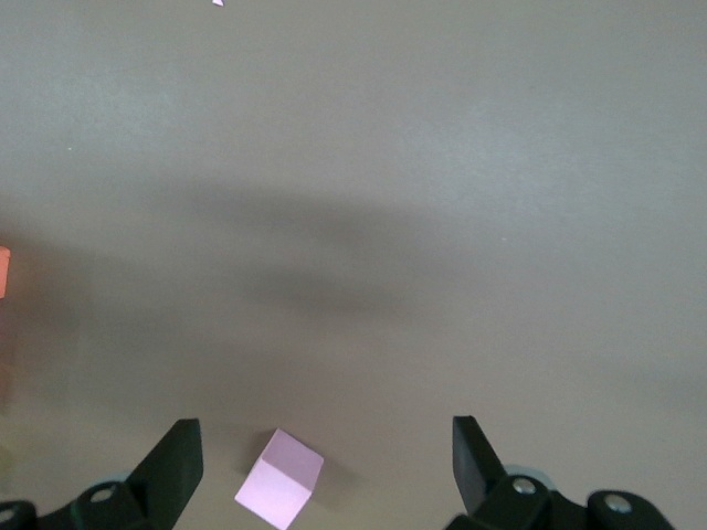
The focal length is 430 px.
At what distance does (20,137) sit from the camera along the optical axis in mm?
468

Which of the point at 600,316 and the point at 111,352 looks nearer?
the point at 600,316

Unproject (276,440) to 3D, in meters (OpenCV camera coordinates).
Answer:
(-0.088, 0.191, 0.470)

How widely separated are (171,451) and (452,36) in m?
0.395

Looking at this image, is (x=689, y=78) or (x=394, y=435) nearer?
(x=689, y=78)

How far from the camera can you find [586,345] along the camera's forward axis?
41.7 centimetres

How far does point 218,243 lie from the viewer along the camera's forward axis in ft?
1.496

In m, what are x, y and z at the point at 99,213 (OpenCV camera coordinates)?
(-0.284, -0.059, 0.471)

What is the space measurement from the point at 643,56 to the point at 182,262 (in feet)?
1.580

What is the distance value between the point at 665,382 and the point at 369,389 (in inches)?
11.47

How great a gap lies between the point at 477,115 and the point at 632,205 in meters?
0.164

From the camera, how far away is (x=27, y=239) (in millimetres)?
491

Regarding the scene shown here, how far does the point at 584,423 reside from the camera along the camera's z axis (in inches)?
17.00

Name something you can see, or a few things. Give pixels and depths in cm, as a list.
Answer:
- pink block (278, 493): 43.5 cm

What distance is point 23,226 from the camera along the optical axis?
0.489 meters

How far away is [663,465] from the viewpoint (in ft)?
1.401

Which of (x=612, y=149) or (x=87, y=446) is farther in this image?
(x=87, y=446)

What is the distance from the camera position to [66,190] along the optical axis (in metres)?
0.471
